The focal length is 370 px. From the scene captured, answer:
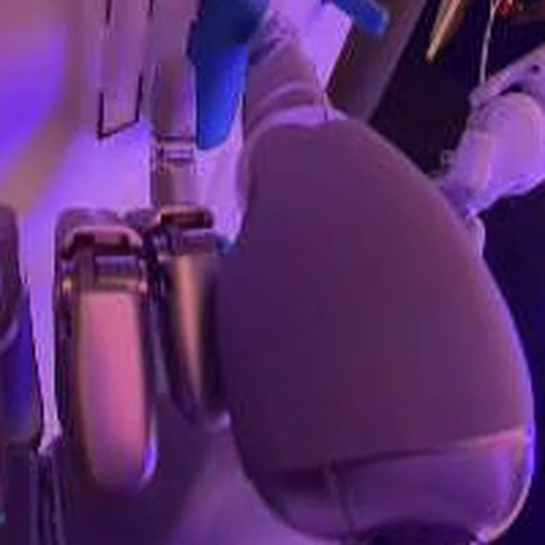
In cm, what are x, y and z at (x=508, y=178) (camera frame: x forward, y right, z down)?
(35.2, 25.9, -7.0)

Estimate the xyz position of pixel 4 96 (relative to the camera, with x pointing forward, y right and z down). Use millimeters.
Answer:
(87, -82, -40)

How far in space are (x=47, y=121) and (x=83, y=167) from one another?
0.100 ft

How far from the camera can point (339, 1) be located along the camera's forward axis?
0.202 metres

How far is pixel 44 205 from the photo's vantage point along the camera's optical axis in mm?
131

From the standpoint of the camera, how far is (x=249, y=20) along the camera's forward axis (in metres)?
0.109

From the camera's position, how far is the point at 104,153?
5.66 inches

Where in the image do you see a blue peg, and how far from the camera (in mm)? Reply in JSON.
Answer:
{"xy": [224, 39], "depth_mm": 115}

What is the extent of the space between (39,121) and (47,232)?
51 mm

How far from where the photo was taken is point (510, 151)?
0.341m

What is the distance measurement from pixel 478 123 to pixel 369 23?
23.2cm

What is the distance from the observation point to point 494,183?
35.6 cm

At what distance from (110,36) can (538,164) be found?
43.0cm

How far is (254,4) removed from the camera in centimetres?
10.6

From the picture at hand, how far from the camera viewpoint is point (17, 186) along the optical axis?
0.369 feet
